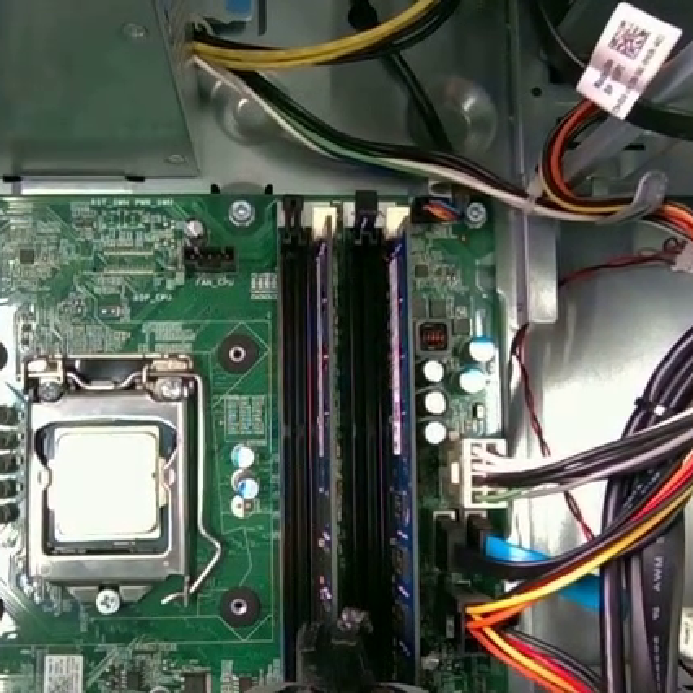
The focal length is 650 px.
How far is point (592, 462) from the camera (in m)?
0.15
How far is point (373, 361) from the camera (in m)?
0.19
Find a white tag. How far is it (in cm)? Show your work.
Location: (633, 49)
Opposite edges: (597, 44), (652, 75)
Apparent size = sqrt((652 - 597)^2 + (75 - 44)^2) = 63 px
True size: about 1.3 cm
Depth = focal length * true size / apparent size = 650 * 1.3 / 63 = 13.4 cm
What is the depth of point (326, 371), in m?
0.19
